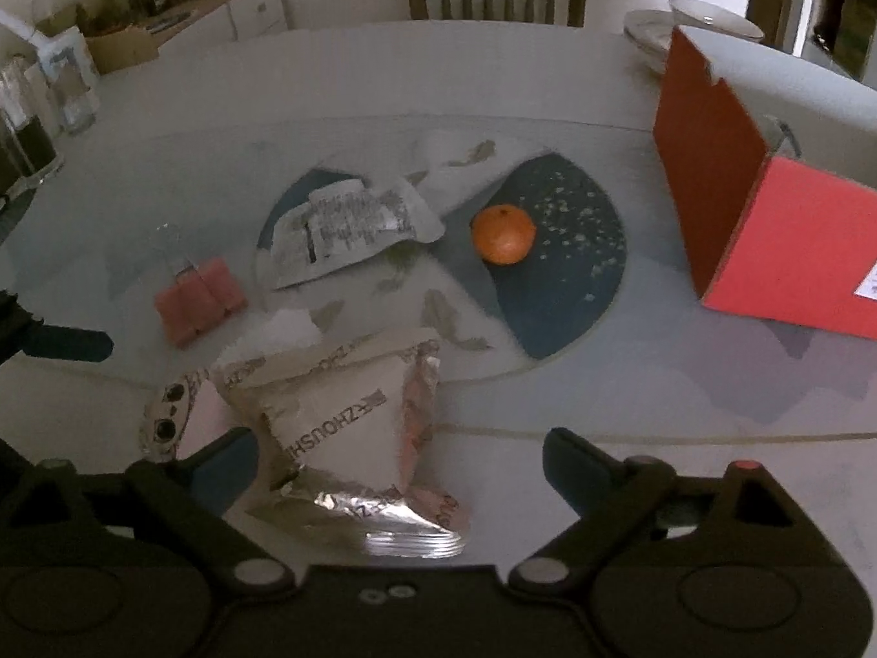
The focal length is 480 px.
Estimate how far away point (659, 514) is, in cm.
7.2
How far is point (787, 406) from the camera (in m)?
0.20
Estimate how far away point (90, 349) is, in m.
0.23
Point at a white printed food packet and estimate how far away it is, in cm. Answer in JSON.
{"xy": [347, 222], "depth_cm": 29.7}
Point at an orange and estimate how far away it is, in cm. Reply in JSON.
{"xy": [501, 230], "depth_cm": 26.8}
